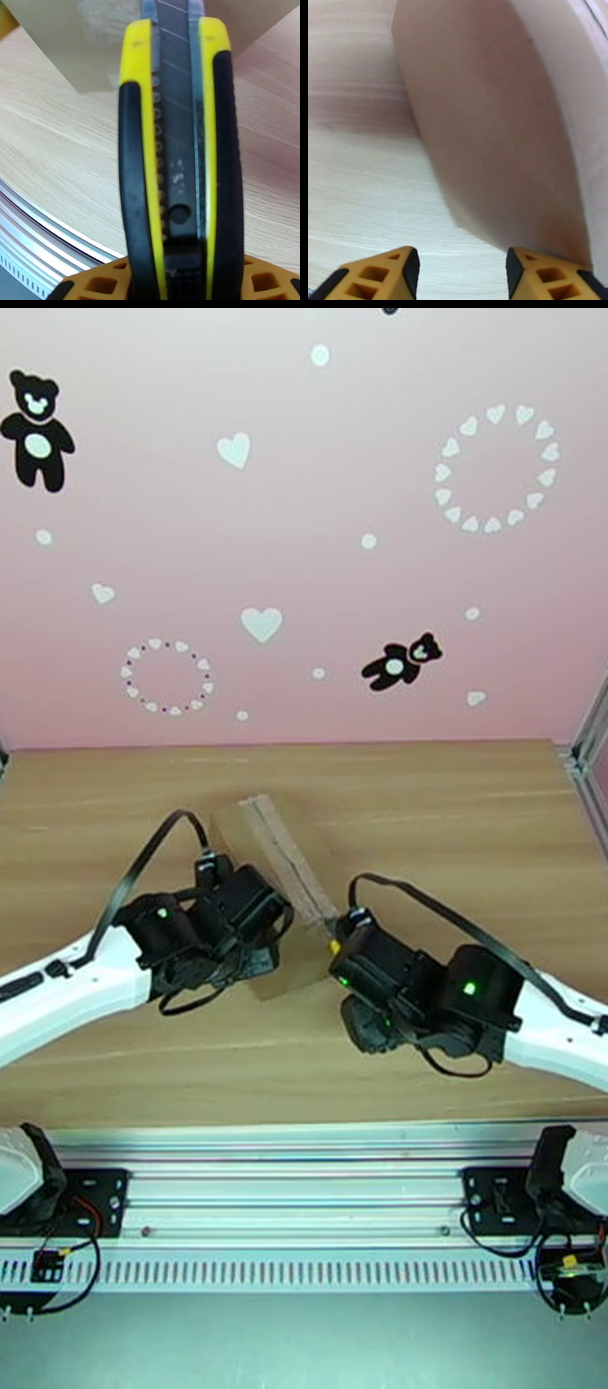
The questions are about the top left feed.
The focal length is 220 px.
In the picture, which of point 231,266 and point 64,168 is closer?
point 231,266

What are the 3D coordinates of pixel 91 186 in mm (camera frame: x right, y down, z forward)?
(-68, 41, 239)

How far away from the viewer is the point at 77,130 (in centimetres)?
24.1

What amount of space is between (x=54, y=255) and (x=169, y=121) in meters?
0.28

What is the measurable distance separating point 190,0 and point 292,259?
288 millimetres

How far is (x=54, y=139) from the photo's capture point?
0.25 metres

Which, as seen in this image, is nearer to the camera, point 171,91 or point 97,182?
point 171,91

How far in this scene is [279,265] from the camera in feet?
0.67

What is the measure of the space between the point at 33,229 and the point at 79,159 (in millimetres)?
132

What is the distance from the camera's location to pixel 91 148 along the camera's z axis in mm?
238

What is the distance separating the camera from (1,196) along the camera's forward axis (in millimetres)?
266

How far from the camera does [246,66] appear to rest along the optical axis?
21.1cm

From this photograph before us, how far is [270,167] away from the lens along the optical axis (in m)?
0.21

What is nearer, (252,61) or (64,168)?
(252,61)

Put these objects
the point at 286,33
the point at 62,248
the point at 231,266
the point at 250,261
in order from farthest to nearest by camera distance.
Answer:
the point at 62,248 → the point at 286,33 → the point at 250,261 → the point at 231,266

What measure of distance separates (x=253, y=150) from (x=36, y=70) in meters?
0.29

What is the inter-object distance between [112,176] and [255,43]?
22.6 cm

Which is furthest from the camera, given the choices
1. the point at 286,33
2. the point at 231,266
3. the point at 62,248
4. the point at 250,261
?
the point at 62,248

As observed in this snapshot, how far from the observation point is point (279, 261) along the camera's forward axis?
0.20 m

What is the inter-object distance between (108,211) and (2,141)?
7.69 inches

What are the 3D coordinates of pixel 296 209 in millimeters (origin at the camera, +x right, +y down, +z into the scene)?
(167, 70, 202)

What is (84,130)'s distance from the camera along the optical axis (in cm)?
24.0

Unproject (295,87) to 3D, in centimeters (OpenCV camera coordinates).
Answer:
(16.5, -7.4, 20.2)
